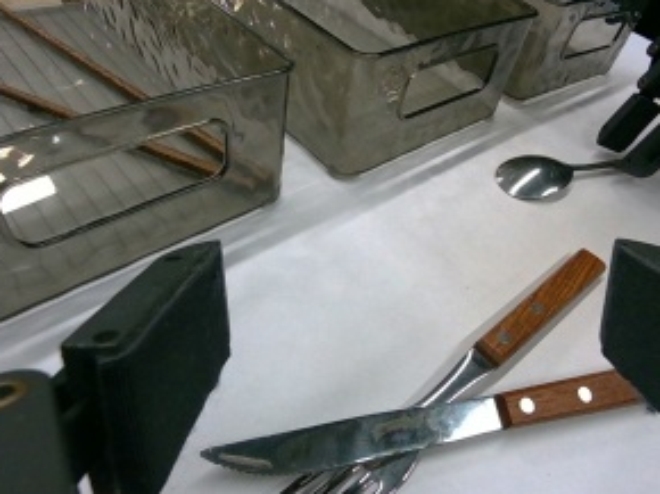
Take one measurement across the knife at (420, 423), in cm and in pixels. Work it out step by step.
True size ~ 1.3 cm
Edges: (418, 408), (425, 446)
Size in pixels = sqrt((425 - 418)**2 + (446 - 408)**2) = 39 px
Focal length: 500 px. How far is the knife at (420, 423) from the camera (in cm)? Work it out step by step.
Distance = focal length * true size / size in pixels = 500 * 1.3 / 39 = 16.7 cm
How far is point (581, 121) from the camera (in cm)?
38.1
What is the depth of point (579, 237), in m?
0.281
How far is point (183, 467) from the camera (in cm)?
16.1
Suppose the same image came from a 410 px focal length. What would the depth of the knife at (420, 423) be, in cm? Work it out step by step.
Distance = focal length * true size / size in pixels = 410 * 1.3 / 39 = 13.7 cm
